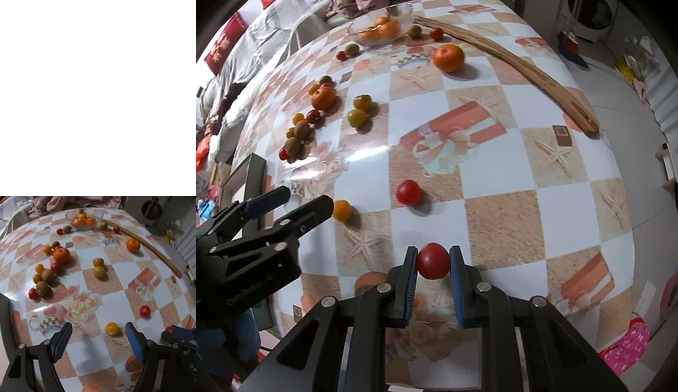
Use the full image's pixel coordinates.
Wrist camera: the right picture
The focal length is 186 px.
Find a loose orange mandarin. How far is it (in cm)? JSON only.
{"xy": [448, 57], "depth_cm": 15.7}
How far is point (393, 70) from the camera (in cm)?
20.0
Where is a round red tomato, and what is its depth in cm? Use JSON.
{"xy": [433, 260], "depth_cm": 10.4}
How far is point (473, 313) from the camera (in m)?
0.062
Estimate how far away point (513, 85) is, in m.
0.166
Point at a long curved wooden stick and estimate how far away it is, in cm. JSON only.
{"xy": [512, 64], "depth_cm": 16.4}
